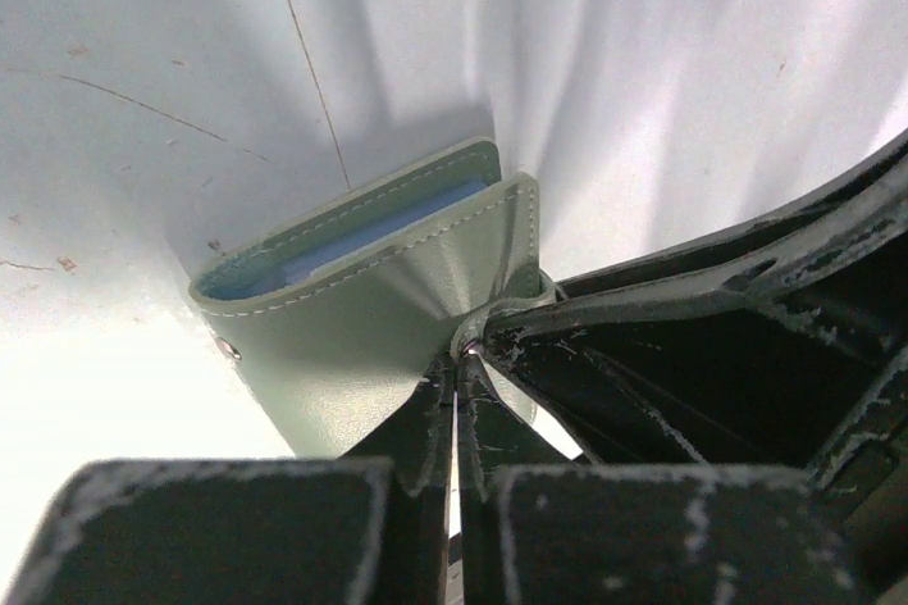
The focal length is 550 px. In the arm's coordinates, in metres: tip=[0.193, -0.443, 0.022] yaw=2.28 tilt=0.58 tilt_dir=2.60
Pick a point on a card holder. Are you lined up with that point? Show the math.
Card holder: pixel (340, 300)
Where the gripper would land: (426, 332)
Gap right in the image ≈ -0.027 m
Gap up in the image ≈ 0.035 m
Image right, in the arm's axes = (cos(yaw), sin(yaw)) = (cos(2.28), sin(2.28)) = (-0.651, 0.759)
Image up, in the arm's axes = (-sin(yaw), cos(yaw)) = (-0.759, -0.651)
Move = gap right × image right + gap up × image up = -0.027 × (-0.651, 0.759) + 0.035 × (-0.759, -0.651) = (-0.009, -0.043) m
Goal = tip + move = (0.193, -0.443) + (-0.009, -0.043) = (0.184, -0.486) m
Distance to move = √((-0.009)² + (-0.043)²) = 0.044 m
Lined up (within 0.02 m)? 0.044 ≥ 0.02, so no
